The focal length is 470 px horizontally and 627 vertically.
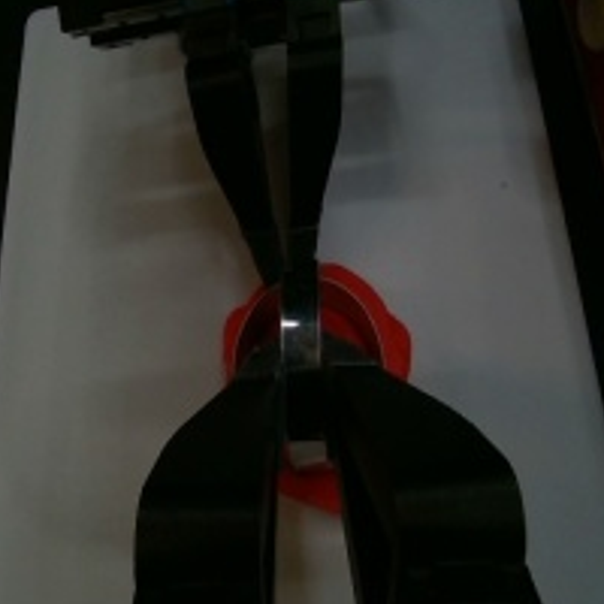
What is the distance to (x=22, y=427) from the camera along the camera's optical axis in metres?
0.211

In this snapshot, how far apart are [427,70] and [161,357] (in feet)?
0.563

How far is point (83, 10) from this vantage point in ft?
0.509

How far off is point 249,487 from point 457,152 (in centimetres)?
19.6

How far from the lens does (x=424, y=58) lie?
0.247m

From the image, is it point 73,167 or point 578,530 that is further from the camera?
point 73,167

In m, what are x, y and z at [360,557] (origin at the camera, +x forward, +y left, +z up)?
(0.106, -0.013, -0.043)

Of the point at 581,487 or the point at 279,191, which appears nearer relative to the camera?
the point at 581,487

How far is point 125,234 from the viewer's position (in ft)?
0.765

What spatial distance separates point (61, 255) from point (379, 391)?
0.193m

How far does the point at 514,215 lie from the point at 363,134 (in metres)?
0.077

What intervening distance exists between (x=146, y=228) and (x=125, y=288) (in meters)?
0.025

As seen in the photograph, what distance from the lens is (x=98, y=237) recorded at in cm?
23.4

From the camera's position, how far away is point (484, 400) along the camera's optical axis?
0.204 meters

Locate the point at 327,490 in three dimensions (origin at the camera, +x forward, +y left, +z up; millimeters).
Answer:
(183, -10, -54)

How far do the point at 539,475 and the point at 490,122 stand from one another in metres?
0.126

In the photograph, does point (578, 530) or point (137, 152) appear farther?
point (137, 152)

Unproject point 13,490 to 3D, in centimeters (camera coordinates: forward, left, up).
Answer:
(20.5, 13.0, -6.4)

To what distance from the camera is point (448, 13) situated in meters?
0.254

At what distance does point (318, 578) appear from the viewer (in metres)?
0.191

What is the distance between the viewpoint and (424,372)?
208mm
